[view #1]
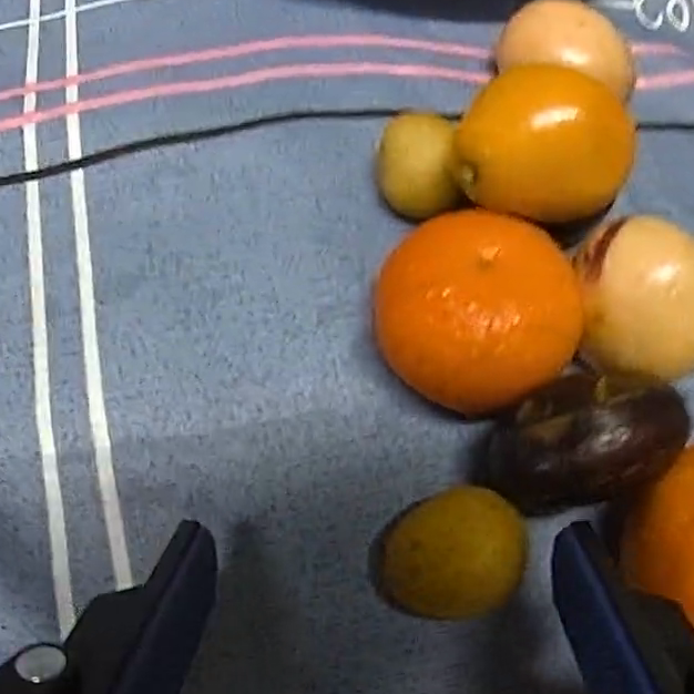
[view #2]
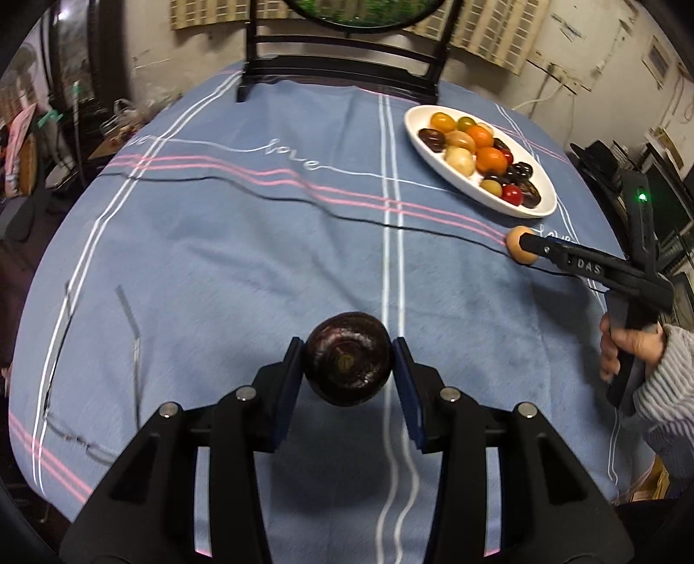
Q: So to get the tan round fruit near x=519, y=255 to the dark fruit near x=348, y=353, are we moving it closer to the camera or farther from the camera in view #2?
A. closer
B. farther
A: A
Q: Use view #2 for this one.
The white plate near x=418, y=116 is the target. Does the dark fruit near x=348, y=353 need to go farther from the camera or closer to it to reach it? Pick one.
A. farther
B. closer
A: A
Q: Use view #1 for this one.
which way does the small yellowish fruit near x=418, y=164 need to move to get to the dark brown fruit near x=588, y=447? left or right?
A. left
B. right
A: B
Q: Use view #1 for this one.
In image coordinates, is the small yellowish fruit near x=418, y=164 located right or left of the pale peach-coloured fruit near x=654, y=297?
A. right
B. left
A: B
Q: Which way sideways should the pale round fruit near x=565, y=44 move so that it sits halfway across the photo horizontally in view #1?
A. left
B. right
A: A
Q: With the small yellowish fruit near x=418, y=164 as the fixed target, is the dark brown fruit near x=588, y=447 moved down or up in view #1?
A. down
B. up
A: B
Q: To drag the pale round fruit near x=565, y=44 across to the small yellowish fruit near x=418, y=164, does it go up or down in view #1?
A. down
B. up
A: A
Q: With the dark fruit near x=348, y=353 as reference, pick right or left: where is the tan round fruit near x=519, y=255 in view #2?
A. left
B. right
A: B
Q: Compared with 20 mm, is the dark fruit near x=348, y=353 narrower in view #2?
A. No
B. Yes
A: A
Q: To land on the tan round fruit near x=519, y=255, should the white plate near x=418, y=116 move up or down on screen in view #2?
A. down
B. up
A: A
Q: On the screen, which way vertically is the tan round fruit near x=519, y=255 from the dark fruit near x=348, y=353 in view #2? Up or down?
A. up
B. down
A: A
